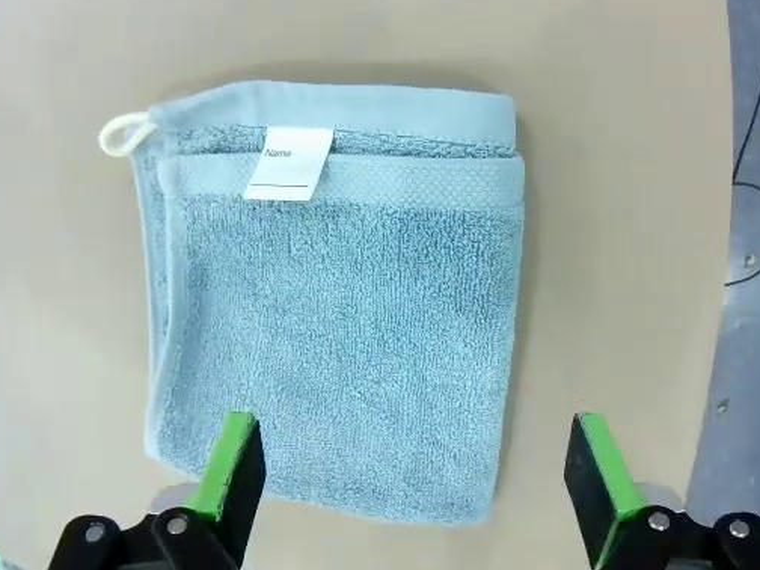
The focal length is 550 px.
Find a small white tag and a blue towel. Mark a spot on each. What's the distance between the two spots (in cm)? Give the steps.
Small white tag: at (287, 172), depth ~ 21.3 cm
Blue towel: at (344, 317), depth ~ 21.7 cm
Offset across the image ~ 6.2 cm
Depth offset = 21.7 - 21.3 = 0.4 cm
Straight-line distance = sqrt(offset across the image**2 + depth offset**2) = sqrt(6.2**2 + 0.4**2) = 6.2 cm
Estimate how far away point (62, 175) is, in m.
0.264
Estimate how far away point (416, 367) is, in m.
0.216
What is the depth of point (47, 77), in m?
0.253
